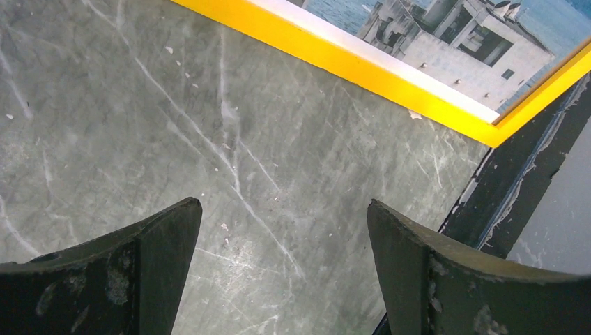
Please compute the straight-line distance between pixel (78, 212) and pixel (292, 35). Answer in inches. 8.1
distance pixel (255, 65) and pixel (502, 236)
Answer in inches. 14.1
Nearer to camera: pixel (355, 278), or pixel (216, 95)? pixel (216, 95)
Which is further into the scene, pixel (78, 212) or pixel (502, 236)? pixel (502, 236)
